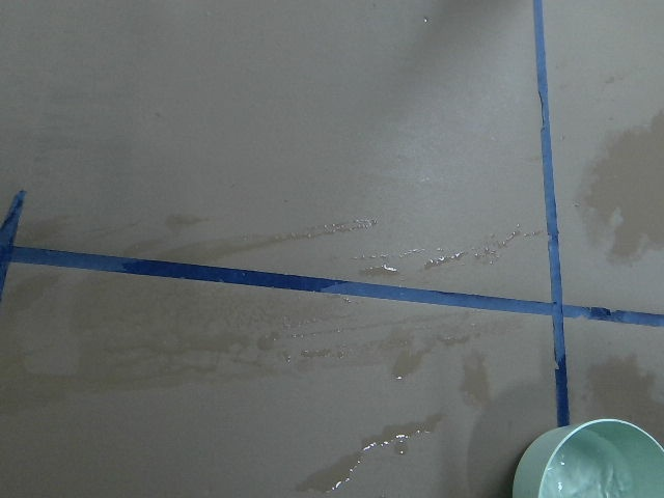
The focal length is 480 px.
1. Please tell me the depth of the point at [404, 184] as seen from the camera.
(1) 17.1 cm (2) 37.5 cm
2
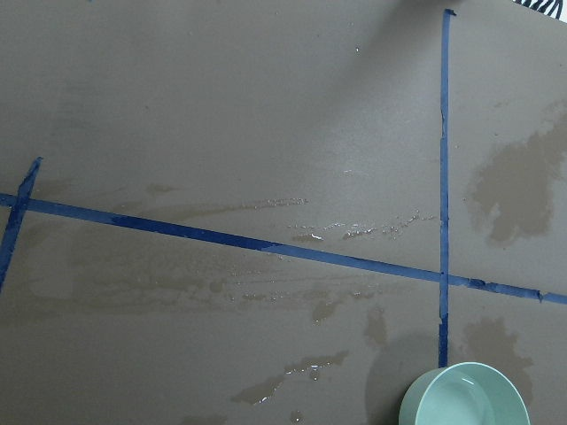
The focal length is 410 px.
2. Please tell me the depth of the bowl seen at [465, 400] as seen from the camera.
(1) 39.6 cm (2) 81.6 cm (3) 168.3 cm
1
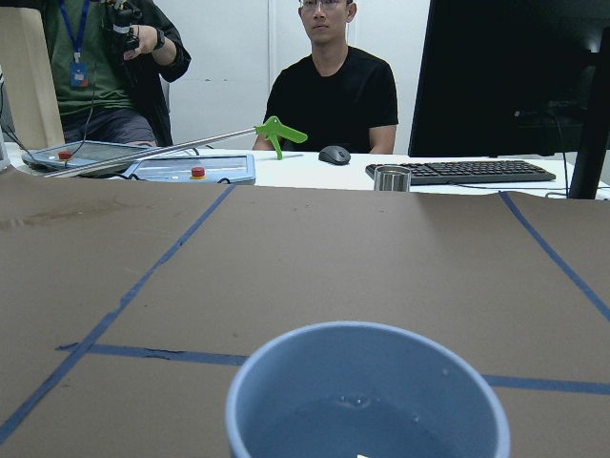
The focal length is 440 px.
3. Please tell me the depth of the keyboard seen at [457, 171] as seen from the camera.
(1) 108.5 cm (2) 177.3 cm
1
